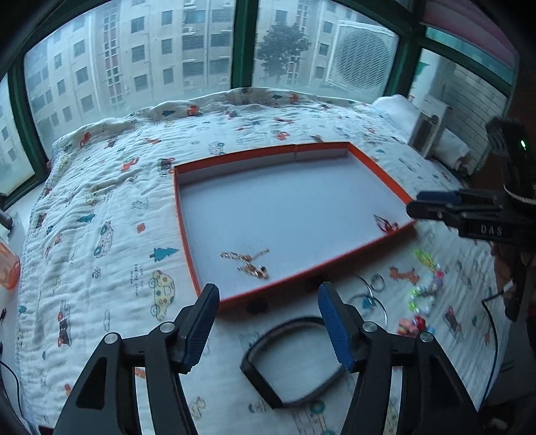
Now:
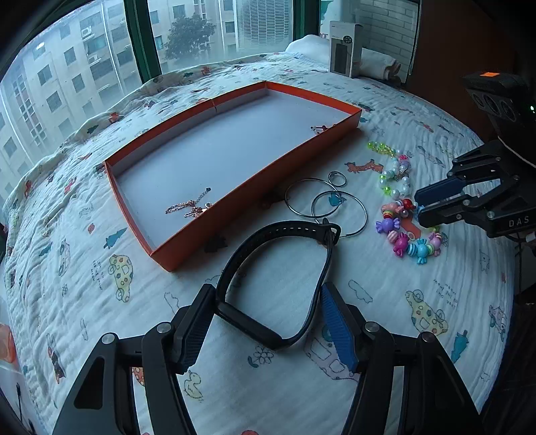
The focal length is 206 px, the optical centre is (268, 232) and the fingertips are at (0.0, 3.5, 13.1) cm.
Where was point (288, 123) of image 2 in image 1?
[357, 204]
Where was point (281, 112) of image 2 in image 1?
[353, 185]
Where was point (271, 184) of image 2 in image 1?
[322, 271]
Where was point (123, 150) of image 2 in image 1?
[195, 163]
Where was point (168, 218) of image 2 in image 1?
[222, 263]
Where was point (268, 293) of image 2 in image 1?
[284, 364]
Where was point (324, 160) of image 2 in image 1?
[373, 258]
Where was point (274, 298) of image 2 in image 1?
[287, 369]
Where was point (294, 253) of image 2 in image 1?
[317, 339]
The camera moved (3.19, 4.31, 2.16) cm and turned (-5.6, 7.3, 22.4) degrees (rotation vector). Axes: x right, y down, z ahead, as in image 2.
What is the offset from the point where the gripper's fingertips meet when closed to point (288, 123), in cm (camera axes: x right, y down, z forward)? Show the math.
Match in image 1: (357, 204)
Lens distortion: too large to triangulate
Estimated depth ≈ 25.0 cm
Right of the camera ≈ 2.7 cm
Down from the camera ≈ -14.7 cm
Offset = (right, down, depth) − fingertips = (2.7, -14.7, 25.0) − (0.0, 3.5, 13.1) = (2.7, -18.2, 11.9) cm
If I closed now, would that point be between the fingertips? no
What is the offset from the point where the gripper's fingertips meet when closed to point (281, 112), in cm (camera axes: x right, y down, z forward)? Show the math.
Match in image 1: (353, 185)
Lens distortion: too large to triangulate
Estimated depth ≈ 27.1 cm
Right of the camera ≈ 2.0 cm
Down from the camera ≈ -18.0 cm
Offset = (right, down, depth) − fingertips = (2.0, -18.0, 27.1) − (0.0, 3.5, 13.1) = (2.0, -21.5, 14.0) cm
If I closed now, would that point be between the fingertips? no
